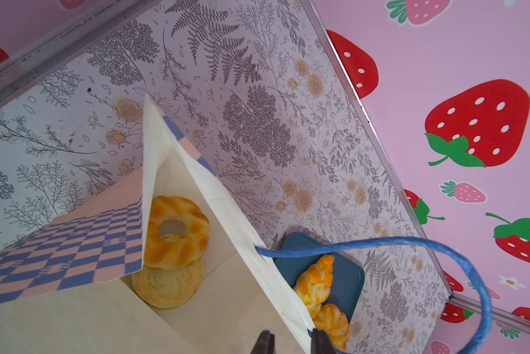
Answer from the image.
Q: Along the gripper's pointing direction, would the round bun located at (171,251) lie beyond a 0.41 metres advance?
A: nope
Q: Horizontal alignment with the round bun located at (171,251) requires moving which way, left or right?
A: Left!
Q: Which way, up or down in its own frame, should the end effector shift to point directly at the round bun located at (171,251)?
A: Down
